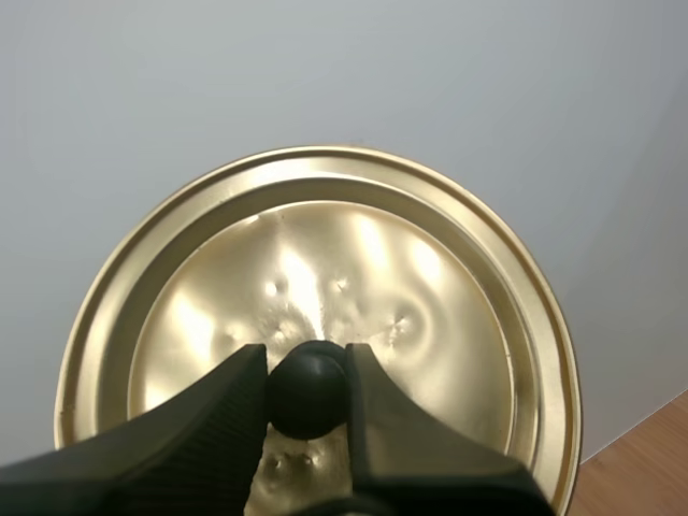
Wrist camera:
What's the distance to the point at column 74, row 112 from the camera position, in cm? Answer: Looks like 26 centimetres.
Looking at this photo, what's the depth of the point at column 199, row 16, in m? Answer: Roughly 0.26 metres.
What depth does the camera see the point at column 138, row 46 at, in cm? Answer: Roughly 26 centimetres.
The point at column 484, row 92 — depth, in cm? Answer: Somewhere near 33 centimetres.
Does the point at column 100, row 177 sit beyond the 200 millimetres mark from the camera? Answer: yep
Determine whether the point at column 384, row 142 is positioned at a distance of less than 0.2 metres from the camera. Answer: nope
